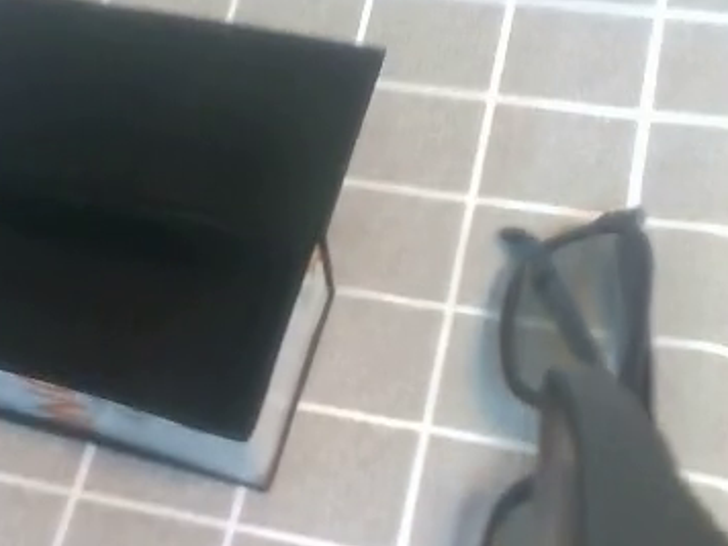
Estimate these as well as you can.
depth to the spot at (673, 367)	36.1 cm
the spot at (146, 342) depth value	33.4 cm
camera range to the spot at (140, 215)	35.0 cm
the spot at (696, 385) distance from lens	35.9 cm
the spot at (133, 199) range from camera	35.2 cm
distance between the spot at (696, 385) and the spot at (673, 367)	0.8 cm
